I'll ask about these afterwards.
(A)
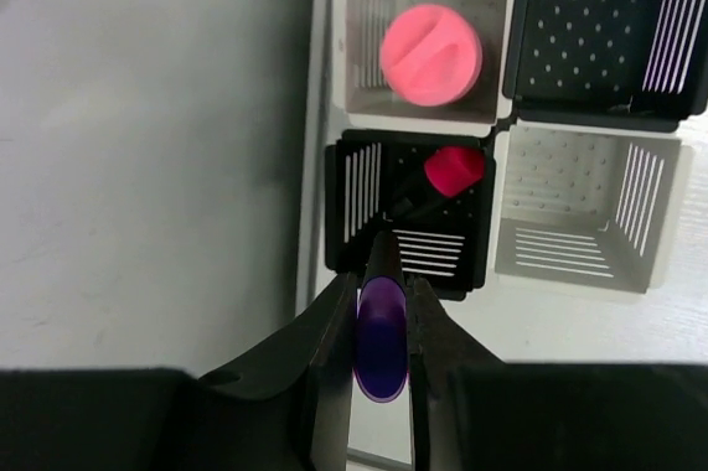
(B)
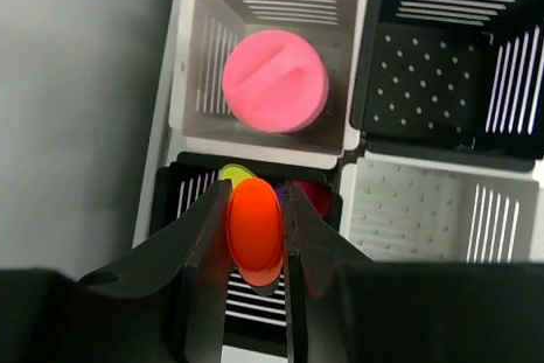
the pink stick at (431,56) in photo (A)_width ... 1.7 inches
